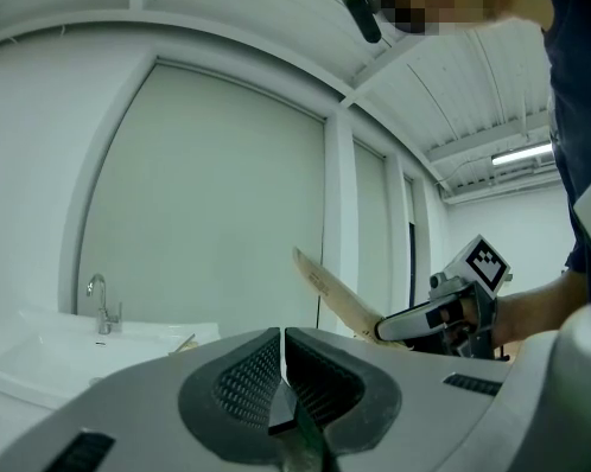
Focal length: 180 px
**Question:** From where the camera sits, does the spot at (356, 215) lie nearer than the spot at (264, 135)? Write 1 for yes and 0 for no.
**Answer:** 0

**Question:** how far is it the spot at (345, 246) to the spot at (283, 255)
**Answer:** 0.48m

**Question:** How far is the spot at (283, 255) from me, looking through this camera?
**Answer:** 1.19m

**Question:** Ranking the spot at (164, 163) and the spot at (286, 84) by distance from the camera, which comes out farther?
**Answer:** The spot at (286, 84)

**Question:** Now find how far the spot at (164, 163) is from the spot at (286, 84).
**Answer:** 1.17m

